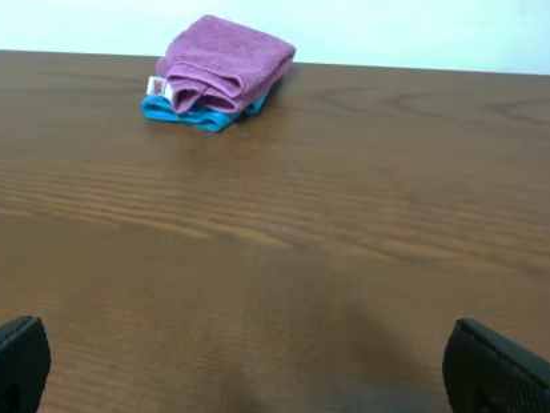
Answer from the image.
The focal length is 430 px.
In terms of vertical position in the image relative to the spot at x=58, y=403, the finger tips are further up.
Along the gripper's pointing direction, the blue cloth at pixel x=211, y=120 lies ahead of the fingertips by 378 millimeters.
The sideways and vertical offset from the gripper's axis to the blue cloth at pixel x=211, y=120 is 35 millimeters to the left and 69 millimeters down.
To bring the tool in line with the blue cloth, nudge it left.
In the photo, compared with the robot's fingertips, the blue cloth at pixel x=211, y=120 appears higher.
